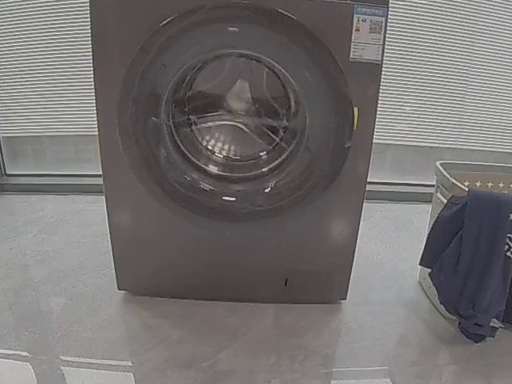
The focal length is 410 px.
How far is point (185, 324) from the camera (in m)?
0.962
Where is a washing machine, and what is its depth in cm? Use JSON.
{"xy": [235, 48], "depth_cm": 76.5}
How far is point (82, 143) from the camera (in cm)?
163.7
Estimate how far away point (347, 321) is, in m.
0.986
